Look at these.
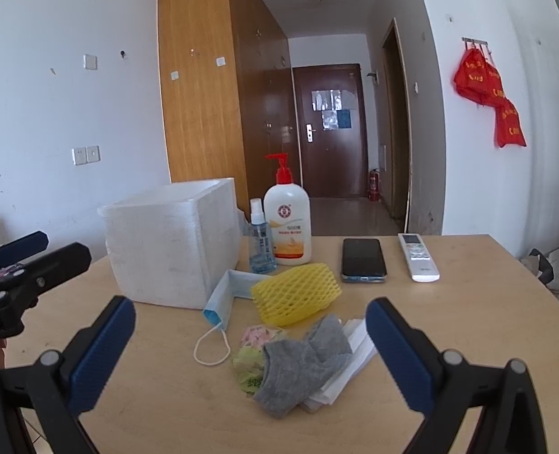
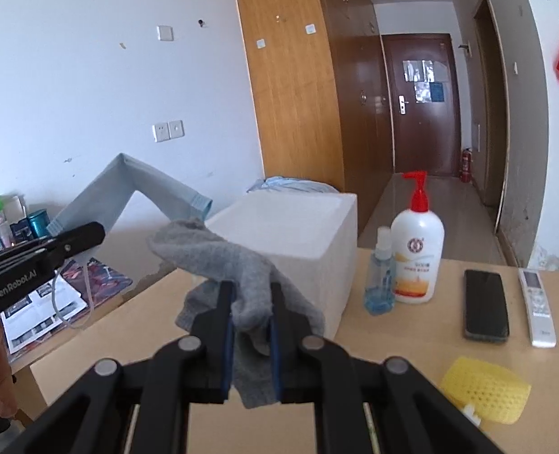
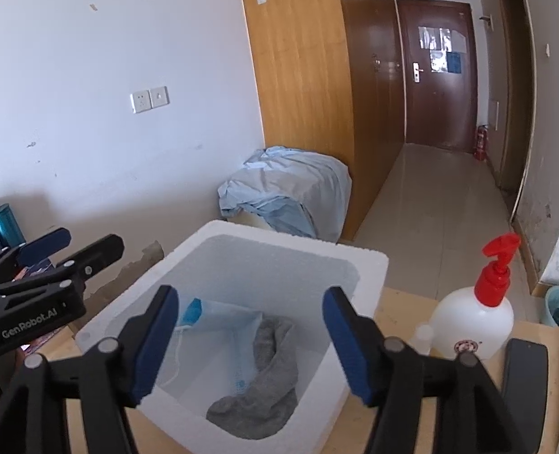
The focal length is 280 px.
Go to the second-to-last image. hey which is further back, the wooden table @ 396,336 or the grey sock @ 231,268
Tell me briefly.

The wooden table.

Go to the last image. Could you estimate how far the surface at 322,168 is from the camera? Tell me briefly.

Somewhere near 141.4 centimeters.

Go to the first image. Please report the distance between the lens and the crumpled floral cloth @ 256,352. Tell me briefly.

26.3 centimeters from the camera.

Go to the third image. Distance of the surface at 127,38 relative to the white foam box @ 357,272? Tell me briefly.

Roughly 117.2 centimeters in a straight line.

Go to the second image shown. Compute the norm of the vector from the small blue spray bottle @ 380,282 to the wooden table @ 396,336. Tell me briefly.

~8.1 centimeters

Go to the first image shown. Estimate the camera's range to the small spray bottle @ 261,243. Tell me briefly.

Close to 46.9 centimeters.

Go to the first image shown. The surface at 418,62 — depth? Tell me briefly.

About 154.3 centimeters.

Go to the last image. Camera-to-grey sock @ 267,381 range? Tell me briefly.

I'd estimate 22.3 centimeters.

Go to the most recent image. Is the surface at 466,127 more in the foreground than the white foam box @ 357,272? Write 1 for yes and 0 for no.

0

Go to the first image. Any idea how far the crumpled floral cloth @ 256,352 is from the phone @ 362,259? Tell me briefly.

It's about 27.9 centimeters.

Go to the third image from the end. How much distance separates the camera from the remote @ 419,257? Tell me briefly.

43.9 centimeters or so.

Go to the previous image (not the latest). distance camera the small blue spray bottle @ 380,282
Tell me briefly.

The small blue spray bottle @ 380,282 sits about 36.4 centimeters away.

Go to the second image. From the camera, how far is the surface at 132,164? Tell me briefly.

Looks like 19.7 centimeters.

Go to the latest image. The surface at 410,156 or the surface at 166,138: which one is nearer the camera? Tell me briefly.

The surface at 166,138 is closer.

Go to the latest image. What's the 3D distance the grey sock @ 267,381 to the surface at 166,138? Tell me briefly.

Close to 113.2 centimeters.

